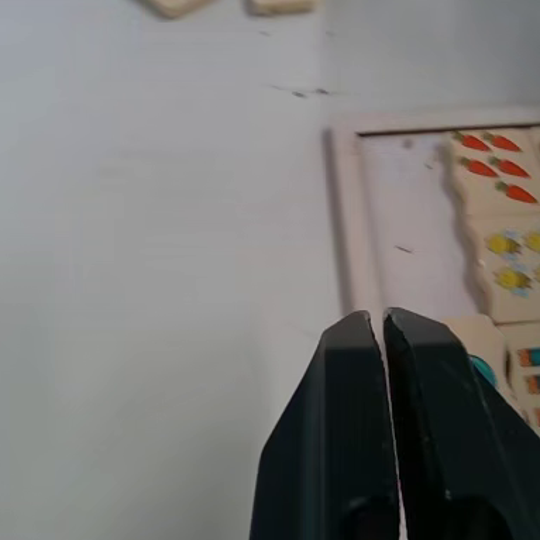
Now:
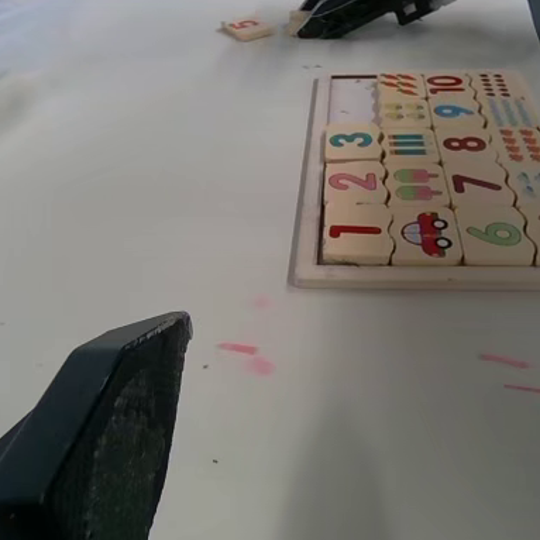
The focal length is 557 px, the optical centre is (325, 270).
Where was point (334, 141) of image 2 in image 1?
hidden
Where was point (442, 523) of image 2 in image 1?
out of view
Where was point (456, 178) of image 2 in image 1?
out of view
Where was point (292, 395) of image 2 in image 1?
out of view
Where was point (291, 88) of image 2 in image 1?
[284, 169]
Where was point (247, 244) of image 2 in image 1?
out of view
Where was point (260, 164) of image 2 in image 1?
hidden
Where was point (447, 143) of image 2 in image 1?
out of view
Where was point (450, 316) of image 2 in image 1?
out of view
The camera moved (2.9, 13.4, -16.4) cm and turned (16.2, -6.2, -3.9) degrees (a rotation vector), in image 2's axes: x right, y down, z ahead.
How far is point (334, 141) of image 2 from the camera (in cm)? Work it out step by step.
In image 1: hidden, so can't triangulate
Depth ≈ 28.5 cm
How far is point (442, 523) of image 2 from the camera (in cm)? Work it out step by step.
In image 1: out of view, so can't triangulate
Depth ≈ 14.3 cm
